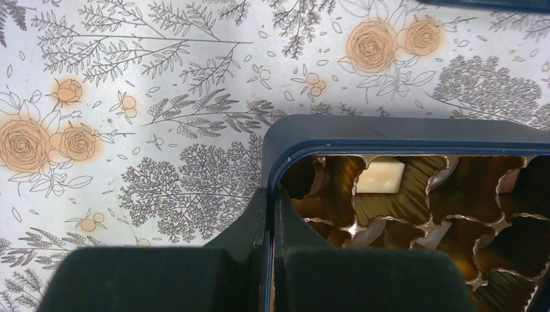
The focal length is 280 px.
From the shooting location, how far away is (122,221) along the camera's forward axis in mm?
226

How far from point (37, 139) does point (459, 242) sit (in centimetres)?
31.4

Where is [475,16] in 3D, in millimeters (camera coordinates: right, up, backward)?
(154, 110, -214)

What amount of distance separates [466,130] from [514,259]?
9.4 cm

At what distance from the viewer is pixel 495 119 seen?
0.749 ft

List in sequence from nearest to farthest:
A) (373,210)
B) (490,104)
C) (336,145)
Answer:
(336,145)
(373,210)
(490,104)

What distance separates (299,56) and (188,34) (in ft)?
0.28

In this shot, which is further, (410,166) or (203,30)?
(203,30)

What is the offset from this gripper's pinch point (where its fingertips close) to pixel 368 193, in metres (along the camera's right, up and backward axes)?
(0.062, -0.004, -0.033)

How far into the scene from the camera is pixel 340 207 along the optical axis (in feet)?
0.51

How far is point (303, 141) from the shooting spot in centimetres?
12.3

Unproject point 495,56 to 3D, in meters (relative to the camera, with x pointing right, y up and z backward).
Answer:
(0.175, 0.082, -0.220)

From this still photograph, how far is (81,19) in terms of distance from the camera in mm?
201

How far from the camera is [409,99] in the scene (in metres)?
0.22

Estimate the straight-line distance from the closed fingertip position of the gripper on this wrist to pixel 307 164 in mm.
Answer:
32

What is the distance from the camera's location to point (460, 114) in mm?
226

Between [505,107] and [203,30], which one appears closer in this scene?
[203,30]

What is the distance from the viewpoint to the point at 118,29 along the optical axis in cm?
20.3

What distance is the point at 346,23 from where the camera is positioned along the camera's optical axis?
0.21 m

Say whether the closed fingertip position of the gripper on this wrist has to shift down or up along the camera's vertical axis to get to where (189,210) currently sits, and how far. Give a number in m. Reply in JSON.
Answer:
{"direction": "down", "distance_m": 0.023}

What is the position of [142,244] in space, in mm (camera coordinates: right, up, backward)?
(-111, -70, -230)

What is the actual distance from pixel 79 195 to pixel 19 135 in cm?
6.2

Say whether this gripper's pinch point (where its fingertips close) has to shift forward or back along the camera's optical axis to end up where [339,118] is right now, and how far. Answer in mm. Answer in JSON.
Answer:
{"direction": "forward", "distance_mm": 30}

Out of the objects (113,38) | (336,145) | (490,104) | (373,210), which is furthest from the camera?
(490,104)

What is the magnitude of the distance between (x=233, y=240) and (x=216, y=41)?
0.564 feet

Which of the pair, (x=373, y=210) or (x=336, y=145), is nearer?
(x=336, y=145)

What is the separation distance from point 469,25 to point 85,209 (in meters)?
0.34
